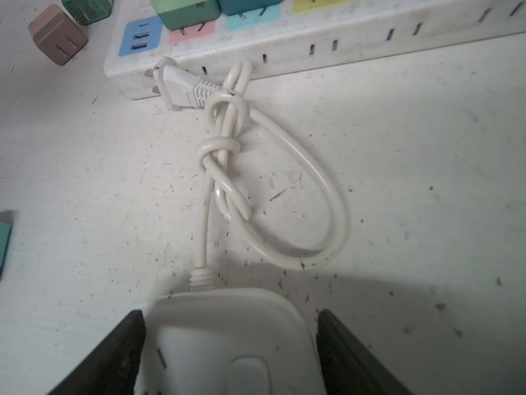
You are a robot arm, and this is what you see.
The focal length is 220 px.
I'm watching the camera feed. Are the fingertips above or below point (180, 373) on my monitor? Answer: Above
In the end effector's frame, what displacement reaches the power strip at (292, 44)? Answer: 3.9cm to the right; 10.3cm up; 9.7cm forward
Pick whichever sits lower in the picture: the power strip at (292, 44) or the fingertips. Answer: The fingertips
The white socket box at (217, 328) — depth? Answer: Around 8.9cm
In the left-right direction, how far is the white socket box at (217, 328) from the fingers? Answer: 0.5cm to the left
